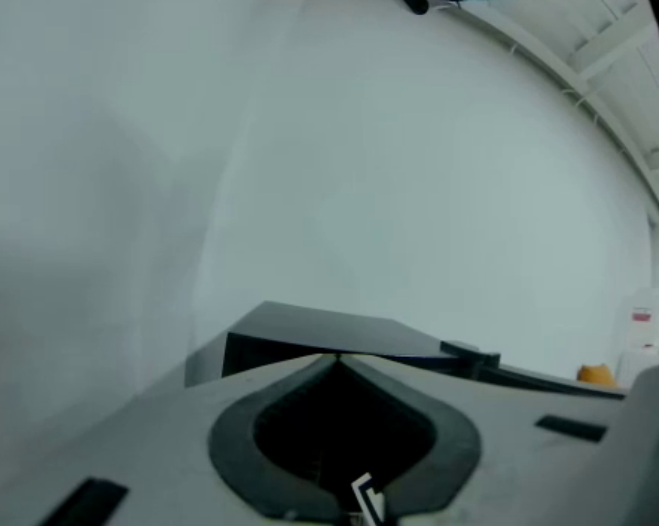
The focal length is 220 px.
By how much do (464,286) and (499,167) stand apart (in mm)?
574

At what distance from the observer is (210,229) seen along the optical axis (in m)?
0.62

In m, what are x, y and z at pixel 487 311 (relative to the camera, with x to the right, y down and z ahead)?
(0.640, 0.209, 0.803)

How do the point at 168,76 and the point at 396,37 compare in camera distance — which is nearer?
the point at 168,76

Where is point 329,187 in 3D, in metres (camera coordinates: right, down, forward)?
(0.000, -0.240, 0.690)

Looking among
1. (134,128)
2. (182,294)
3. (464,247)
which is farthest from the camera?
(464,247)

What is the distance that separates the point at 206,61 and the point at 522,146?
1459 mm

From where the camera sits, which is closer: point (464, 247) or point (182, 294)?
point (182, 294)

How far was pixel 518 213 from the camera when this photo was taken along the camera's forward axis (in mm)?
828

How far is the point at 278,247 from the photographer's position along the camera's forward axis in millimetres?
663

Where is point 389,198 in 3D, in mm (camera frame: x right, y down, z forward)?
(203, -219, 727)

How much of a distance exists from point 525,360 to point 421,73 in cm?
143.8

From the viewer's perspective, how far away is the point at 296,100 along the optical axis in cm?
66.6

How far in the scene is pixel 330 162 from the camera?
0.69 meters

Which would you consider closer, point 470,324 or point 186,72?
point 186,72

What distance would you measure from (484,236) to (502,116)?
2.210ft

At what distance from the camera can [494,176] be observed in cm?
80.5

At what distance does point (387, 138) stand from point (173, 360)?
1.02 metres

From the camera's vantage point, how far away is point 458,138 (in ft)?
2.54

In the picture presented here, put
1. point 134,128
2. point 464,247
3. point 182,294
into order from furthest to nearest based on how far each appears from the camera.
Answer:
point 464,247 > point 182,294 > point 134,128

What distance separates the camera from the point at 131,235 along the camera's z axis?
0.48 metres

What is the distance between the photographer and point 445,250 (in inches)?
30.14

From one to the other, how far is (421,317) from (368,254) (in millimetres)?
298
